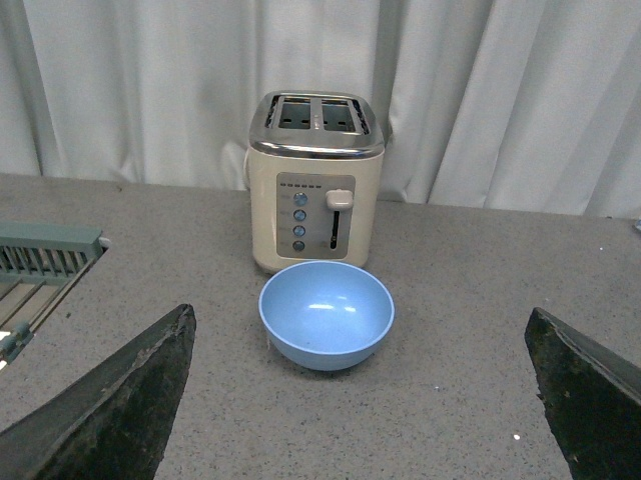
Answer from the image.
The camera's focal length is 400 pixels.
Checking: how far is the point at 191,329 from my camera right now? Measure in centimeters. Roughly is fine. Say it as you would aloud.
ten centimetres
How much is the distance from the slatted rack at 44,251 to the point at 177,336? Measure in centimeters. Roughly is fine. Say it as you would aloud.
fifty-eight centimetres
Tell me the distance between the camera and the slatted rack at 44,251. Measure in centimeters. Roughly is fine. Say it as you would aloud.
fifty-five centimetres
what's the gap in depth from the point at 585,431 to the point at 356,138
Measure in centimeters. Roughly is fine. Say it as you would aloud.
thirty-six centimetres
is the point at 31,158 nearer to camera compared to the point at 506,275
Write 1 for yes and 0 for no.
0
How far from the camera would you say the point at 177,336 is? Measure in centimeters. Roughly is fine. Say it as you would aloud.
nine centimetres
